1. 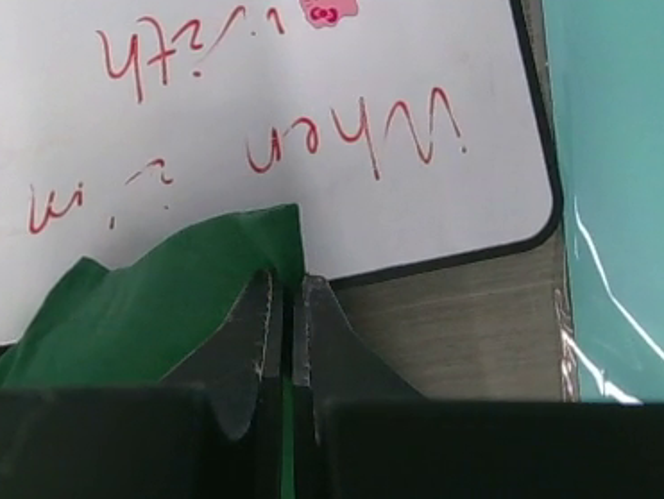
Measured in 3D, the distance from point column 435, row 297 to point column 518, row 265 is 4 centimeters.
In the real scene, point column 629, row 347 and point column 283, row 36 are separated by 23 centimeters, point to point.
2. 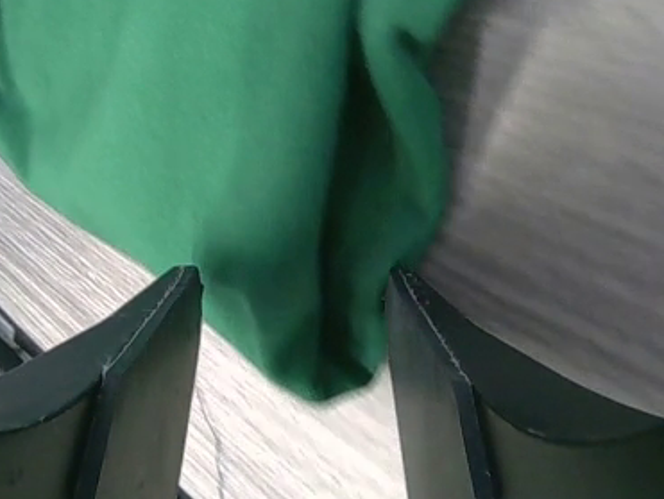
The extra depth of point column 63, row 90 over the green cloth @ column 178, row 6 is 6 centimeters.
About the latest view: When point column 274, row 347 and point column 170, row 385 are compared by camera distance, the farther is point column 274, row 347.
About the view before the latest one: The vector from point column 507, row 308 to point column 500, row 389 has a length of 4 centimeters.
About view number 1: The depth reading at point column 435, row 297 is 37 centimeters.
